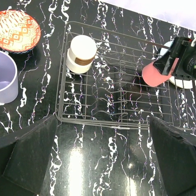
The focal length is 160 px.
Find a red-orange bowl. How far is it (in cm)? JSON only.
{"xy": [13, 30], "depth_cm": 43.1}
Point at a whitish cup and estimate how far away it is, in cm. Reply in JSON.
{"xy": [81, 53], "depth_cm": 38.3}
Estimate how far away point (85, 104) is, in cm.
46.2
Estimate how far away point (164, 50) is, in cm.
63.1
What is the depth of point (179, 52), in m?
0.379
